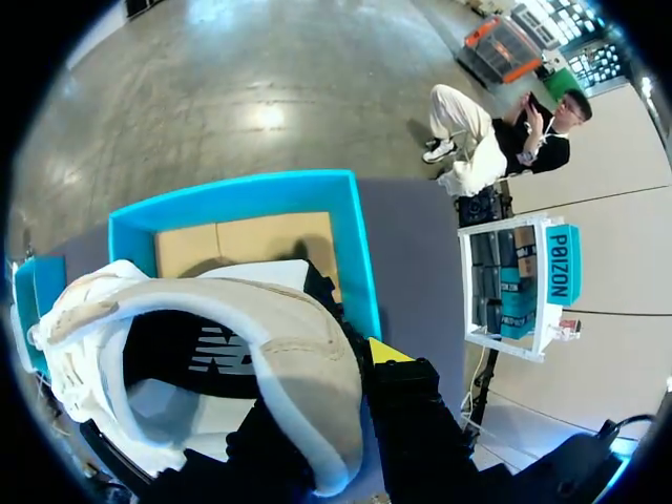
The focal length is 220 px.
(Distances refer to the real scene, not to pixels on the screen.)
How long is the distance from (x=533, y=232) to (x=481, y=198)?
1.658 ft

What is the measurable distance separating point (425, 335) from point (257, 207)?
0.441 metres

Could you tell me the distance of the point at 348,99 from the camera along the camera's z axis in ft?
4.259

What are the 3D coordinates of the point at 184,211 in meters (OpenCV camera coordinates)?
(-0.244, -0.069, 0.252)

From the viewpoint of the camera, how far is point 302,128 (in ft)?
3.911

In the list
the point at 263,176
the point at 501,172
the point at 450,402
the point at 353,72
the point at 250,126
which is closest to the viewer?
the point at 263,176

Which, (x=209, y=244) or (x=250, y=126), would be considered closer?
(x=209, y=244)

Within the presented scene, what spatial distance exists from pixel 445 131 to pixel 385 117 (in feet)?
1.543

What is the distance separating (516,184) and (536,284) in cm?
117.2

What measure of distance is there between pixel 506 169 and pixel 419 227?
1.054m

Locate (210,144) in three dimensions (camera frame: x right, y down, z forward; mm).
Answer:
(-850, -691, 1009)

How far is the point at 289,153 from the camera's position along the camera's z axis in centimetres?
116.5

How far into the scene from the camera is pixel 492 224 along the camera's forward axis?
1.135 meters

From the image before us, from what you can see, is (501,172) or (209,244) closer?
(209,244)

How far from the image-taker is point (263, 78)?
3.626 feet

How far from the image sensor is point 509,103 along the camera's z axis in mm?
2236

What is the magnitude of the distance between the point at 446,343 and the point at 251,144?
1.364m

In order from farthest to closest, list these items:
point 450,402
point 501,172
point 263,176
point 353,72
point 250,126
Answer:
point 353,72
point 250,126
point 501,172
point 450,402
point 263,176

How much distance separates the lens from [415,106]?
1486 mm

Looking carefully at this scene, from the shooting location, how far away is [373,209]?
44.5 centimetres

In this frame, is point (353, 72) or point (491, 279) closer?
point (491, 279)

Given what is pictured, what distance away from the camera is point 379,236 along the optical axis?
1.463ft

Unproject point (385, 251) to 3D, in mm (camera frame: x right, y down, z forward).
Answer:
(72, -14, 449)
